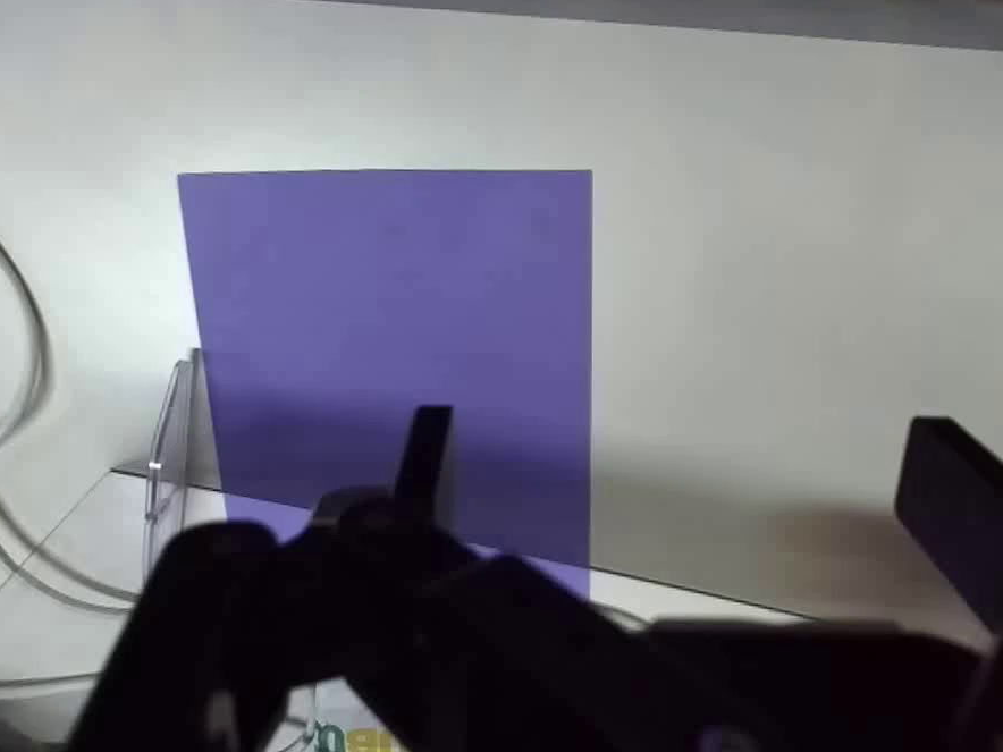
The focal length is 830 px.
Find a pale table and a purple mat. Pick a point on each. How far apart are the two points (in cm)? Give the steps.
Pale table: at (932, 218), depth ≈ 52.8 cm
Purple mat: at (396, 276), depth ≈ 53.7 cm
Difference across the image ≈ 34.3 cm
Depth difference = 53.7 - 52.8 = 0.9 cm
Distance = √(difference across the image² + depth difference²) = √(34.3² + 0.9²) = 34.3 cm
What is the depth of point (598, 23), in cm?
48.7
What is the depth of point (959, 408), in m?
0.572
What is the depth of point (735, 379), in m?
0.563
